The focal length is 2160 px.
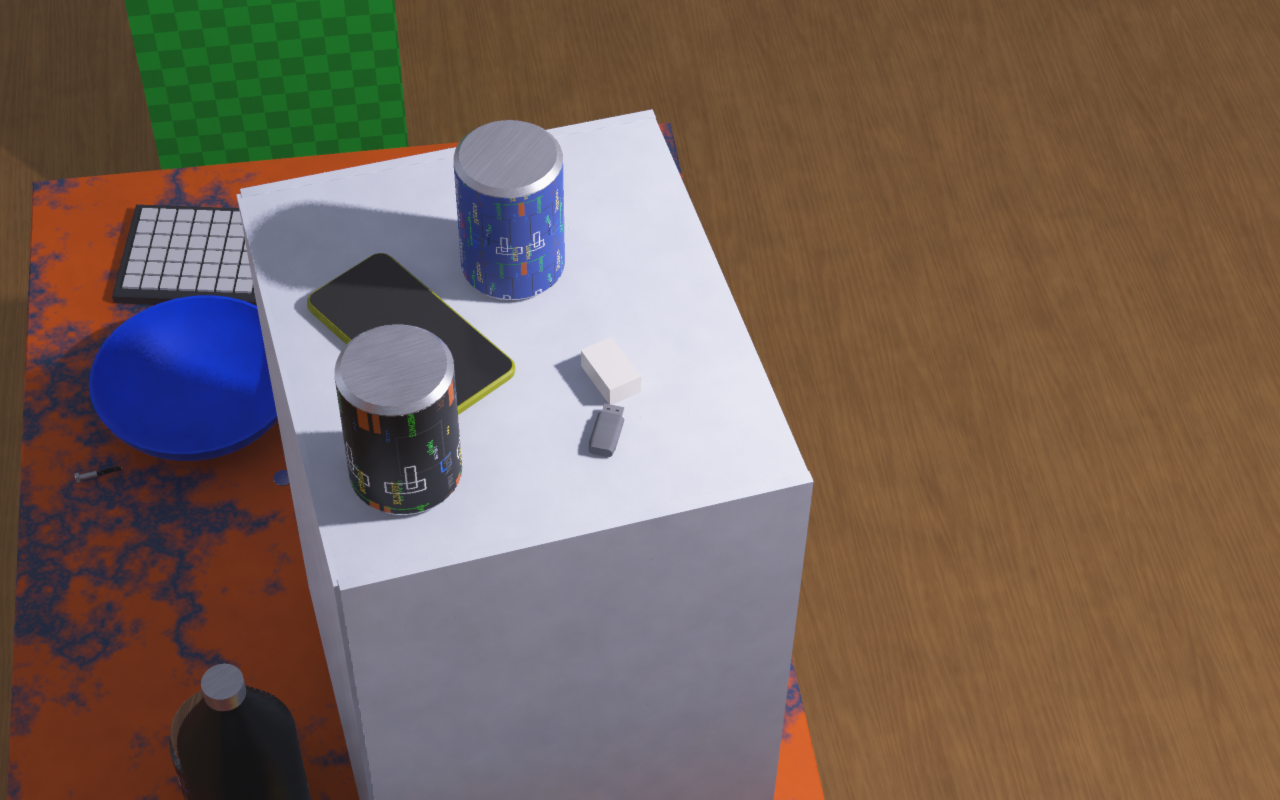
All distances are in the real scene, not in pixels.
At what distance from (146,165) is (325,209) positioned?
1.92 m

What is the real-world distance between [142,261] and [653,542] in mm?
969

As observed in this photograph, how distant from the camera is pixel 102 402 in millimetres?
2056

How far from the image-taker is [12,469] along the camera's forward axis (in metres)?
3.01

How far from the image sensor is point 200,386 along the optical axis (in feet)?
6.93

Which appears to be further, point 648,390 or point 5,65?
point 5,65

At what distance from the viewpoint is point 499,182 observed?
4.715ft

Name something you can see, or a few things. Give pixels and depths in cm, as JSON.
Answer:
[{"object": "bowl", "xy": [186, 379], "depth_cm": 211.9}, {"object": "can", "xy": [399, 418], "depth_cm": 131.7}]

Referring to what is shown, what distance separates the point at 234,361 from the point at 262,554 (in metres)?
0.23

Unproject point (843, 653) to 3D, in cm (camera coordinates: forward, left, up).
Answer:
(283.5, -26.7, -33.3)

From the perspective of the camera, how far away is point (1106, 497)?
300.4 centimetres

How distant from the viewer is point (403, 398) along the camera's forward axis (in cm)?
131.8

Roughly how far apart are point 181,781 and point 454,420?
577 millimetres

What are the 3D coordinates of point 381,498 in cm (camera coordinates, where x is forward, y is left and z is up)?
(138.3, 16.6, -6.3)

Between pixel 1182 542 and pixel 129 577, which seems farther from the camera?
pixel 1182 542

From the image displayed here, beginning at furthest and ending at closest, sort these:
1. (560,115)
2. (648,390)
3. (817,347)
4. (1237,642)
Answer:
(560,115) > (817,347) > (1237,642) > (648,390)

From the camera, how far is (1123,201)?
3.37 m

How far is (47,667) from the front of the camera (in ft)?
6.27
